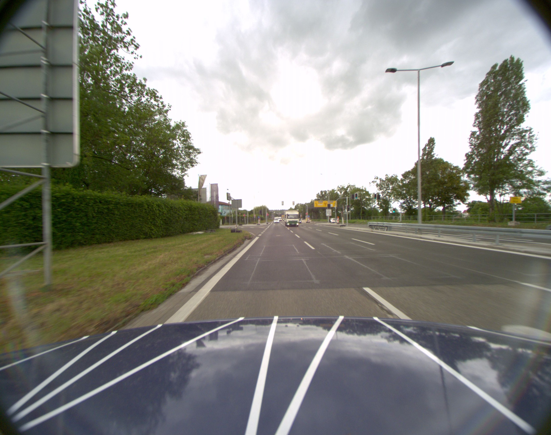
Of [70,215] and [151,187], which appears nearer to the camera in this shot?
[70,215]

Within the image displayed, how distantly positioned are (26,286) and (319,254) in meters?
8.76

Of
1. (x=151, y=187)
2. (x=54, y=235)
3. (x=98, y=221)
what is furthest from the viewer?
(x=151, y=187)

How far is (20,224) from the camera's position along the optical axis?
22.9ft

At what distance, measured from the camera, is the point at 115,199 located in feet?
34.8

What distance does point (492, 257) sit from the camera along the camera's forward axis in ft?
22.9

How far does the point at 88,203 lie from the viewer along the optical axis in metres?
9.09

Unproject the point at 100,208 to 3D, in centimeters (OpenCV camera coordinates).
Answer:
(-877, -54, 963)

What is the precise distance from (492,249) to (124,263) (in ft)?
47.0

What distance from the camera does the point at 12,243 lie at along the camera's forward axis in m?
7.01

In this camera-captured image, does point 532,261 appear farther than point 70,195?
No

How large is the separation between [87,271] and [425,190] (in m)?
44.4

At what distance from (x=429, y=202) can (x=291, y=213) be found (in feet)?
109

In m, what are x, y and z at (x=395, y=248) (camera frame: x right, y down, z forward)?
(5.84, 1.42, 9.51)

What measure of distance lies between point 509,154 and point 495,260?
27523mm

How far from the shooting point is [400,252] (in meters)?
8.58

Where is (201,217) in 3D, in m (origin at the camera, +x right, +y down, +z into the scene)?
(-8.08, -0.22, 20.88)

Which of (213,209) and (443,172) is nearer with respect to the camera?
(213,209)

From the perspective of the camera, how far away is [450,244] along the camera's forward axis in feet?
32.7

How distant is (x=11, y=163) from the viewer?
12.1ft

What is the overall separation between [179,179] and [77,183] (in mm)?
20120

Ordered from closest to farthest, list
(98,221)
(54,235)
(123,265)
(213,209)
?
(123,265) < (54,235) < (98,221) < (213,209)

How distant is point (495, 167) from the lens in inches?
993
